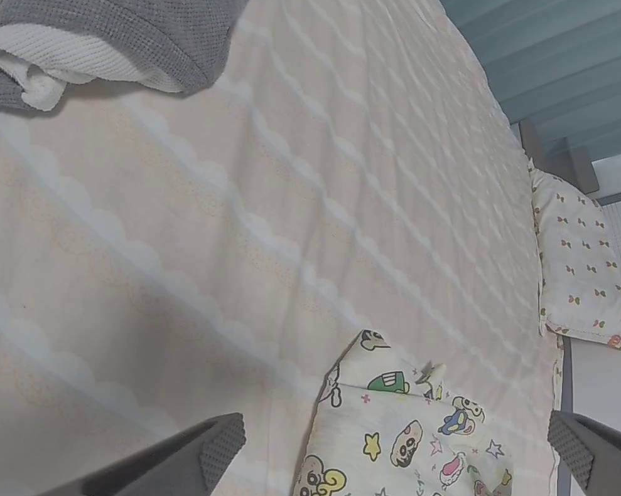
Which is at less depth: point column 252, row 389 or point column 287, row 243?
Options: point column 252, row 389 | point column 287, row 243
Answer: point column 252, row 389
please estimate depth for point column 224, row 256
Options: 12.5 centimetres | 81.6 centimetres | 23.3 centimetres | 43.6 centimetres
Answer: 23.3 centimetres
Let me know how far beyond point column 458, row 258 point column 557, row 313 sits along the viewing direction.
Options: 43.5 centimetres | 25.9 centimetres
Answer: 25.9 centimetres
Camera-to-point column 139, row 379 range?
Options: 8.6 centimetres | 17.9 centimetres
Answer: 17.9 centimetres
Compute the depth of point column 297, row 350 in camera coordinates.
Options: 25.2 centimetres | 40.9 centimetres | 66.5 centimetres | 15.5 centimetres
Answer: 25.2 centimetres
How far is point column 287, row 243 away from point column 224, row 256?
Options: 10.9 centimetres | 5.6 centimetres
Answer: 5.6 centimetres
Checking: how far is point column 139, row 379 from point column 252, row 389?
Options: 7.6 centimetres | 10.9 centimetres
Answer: 7.6 centimetres
